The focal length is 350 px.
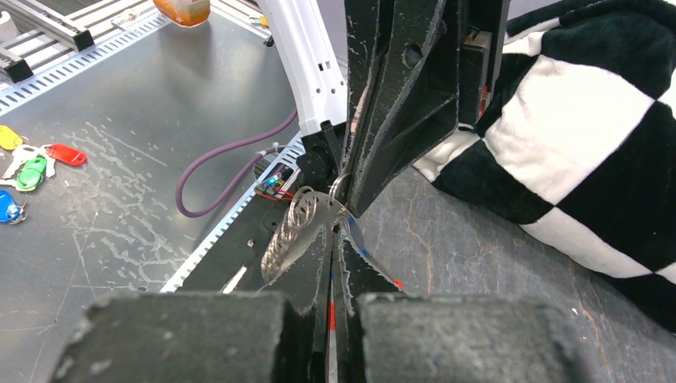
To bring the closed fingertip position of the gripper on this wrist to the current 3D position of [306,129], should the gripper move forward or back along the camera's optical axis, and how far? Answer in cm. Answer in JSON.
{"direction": "forward", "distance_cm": 26.1}

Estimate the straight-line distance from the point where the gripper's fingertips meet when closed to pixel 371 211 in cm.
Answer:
38.5

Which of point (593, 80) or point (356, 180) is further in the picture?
point (593, 80)

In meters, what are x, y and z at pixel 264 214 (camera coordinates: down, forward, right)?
(0.030, 0.479, -0.100)

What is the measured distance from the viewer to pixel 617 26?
39.5cm

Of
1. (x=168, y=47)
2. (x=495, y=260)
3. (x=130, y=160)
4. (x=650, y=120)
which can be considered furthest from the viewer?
(x=168, y=47)

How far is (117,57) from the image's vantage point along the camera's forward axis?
0.575 meters

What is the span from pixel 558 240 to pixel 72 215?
64.8 cm

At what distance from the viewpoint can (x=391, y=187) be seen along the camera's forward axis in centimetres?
56.2

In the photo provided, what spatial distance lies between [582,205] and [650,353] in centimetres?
27.5

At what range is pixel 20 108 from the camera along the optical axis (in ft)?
1.575

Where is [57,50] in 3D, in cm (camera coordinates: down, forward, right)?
(-22.9, 55.1, -44.9)

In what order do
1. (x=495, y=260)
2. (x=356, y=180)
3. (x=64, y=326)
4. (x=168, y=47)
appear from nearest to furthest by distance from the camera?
(x=356, y=180) → (x=64, y=326) → (x=495, y=260) → (x=168, y=47)

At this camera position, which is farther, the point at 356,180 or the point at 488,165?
the point at 488,165

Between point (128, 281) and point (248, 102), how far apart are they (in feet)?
1.090

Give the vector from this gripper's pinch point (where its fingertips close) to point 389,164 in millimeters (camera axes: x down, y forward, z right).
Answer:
(-31, 33, 30)

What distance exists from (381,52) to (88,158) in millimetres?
473

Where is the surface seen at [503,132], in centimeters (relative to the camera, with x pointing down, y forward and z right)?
(-8.3, 47.7, 23.2)

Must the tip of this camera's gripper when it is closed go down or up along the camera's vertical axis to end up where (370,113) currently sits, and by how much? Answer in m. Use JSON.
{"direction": "up", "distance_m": 0.054}

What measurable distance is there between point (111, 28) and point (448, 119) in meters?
0.669

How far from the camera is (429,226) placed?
0.538 m

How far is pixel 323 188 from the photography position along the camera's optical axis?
436mm

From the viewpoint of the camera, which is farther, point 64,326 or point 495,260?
point 495,260

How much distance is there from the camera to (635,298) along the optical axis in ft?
1.717

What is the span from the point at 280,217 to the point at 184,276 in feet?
0.462

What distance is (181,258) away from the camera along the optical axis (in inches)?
16.63

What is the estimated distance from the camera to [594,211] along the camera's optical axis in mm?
435
